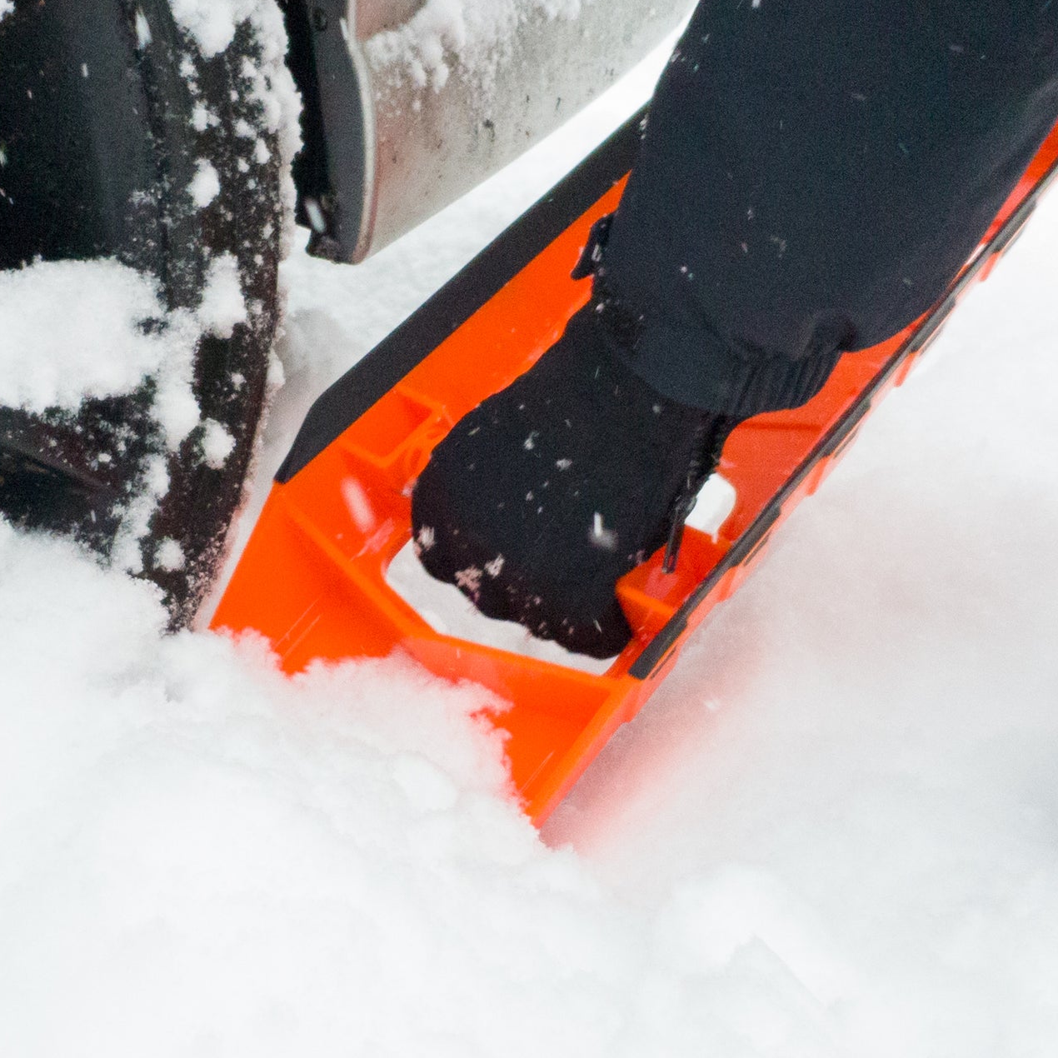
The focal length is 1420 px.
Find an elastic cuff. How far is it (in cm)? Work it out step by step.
Position in the image: (711, 367)
Endpoints: (605, 338), (815, 393)
Span in the image = sqrt((815 - 605)^2 + (393 - 338)^2) = 217 px
Actual span: about 9.0 cm
Distance from the camera = focal length * actual span / span in the image = 1420 * 9.0 / 217 = 58.9 cm
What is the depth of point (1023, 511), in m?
0.793
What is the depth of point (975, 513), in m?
0.795
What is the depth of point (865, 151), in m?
0.502
